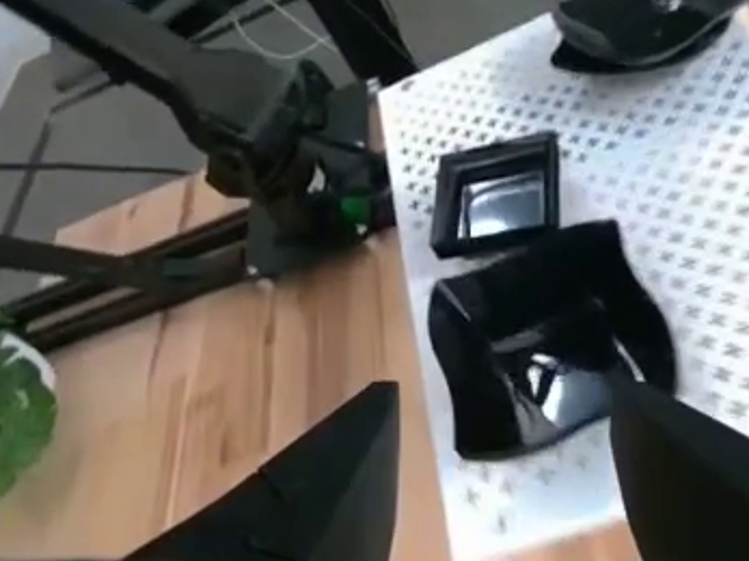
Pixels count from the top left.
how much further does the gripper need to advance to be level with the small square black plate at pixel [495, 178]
About 257 millimetres, forward only.
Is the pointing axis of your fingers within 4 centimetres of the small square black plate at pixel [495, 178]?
Yes
